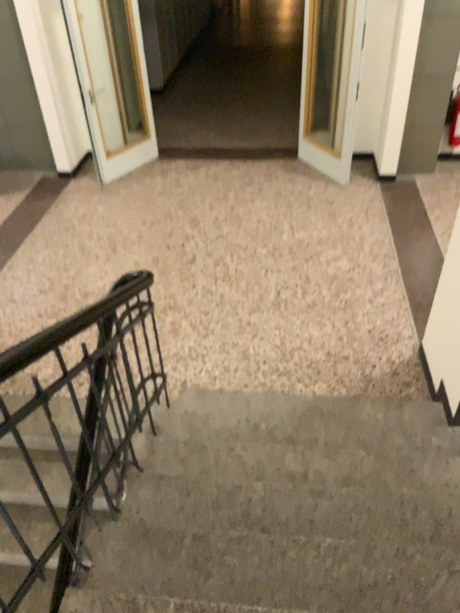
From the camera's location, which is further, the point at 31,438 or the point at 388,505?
the point at 31,438

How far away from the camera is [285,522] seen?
1995 millimetres

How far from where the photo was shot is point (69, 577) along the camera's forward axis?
1726 mm

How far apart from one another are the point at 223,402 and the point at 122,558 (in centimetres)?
137

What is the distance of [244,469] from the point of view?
239 cm

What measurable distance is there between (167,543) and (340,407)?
1477mm

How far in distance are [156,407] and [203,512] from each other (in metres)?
1.00

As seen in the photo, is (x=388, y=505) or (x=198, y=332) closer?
(x=388, y=505)

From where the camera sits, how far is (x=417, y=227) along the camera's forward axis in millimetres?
4988

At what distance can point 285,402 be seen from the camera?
311 cm

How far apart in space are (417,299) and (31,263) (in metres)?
3.35

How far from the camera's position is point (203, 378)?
11.4 ft

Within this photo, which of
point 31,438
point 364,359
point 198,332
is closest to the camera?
point 31,438

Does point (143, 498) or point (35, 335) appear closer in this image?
point (35, 335)

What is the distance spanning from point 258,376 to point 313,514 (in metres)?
1.50

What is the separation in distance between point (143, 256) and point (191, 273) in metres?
0.53

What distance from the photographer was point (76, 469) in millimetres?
2260

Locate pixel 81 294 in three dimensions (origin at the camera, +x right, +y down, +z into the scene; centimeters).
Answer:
(-123, -5, 431)

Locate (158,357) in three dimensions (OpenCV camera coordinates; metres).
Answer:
(-0.34, 0.28, 2.50)

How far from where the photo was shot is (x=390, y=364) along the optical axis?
354cm

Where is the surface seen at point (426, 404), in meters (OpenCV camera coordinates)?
(1.16, 0.62, 3.04)

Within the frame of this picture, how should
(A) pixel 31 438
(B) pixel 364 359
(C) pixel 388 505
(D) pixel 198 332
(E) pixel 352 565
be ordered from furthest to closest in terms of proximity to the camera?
1. (D) pixel 198 332
2. (B) pixel 364 359
3. (A) pixel 31 438
4. (C) pixel 388 505
5. (E) pixel 352 565

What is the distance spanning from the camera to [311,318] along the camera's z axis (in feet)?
13.0
